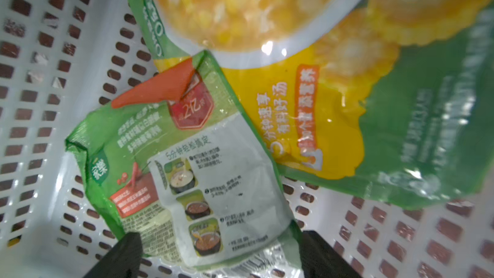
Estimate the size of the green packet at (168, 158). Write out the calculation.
Real size ≈ 9.8 cm
Endpoints: (129, 90), (229, 264)
Size in pixels = √((229 − 129)² + (264 − 90)²) = 201 px
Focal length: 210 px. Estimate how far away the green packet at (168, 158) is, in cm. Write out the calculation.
Depth = focal length × real size ÷ size in pixels = 210 × 9.8 ÷ 201 = 10.2 cm
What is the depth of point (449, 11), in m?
0.051
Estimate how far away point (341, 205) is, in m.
0.139
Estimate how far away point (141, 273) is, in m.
0.157
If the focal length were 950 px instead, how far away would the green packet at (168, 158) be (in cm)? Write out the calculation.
Depth = focal length × real size ÷ size in pixels = 950 × 9.8 ÷ 201 = 46.3 cm
